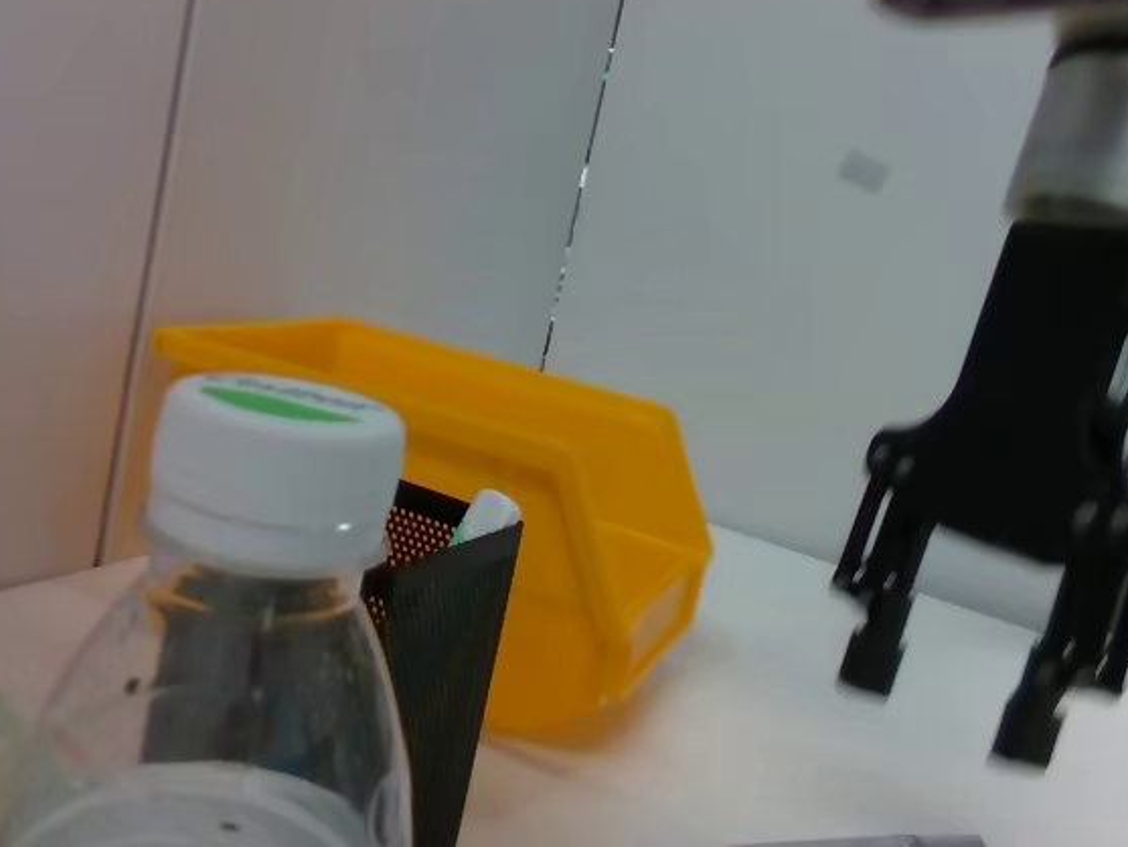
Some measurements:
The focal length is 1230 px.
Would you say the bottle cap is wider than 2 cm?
yes
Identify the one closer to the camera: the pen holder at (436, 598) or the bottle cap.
the bottle cap
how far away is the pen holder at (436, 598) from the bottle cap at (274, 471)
18.9 cm
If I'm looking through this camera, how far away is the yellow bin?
44.8 cm
